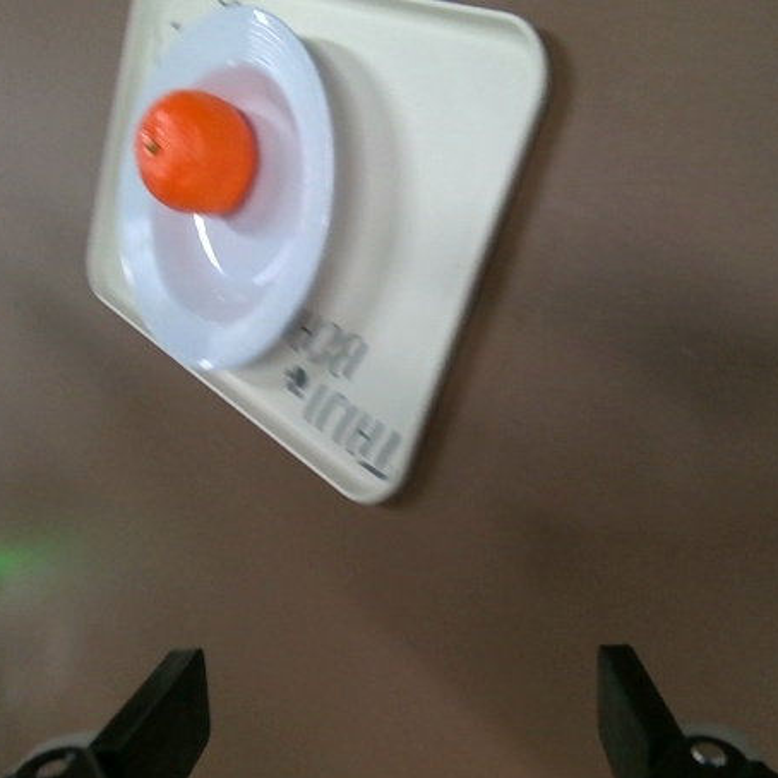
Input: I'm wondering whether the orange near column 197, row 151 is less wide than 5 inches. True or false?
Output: True
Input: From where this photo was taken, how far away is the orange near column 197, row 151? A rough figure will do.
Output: Roughly 16 inches
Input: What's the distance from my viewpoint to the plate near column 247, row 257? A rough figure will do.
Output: Roughly 18 inches
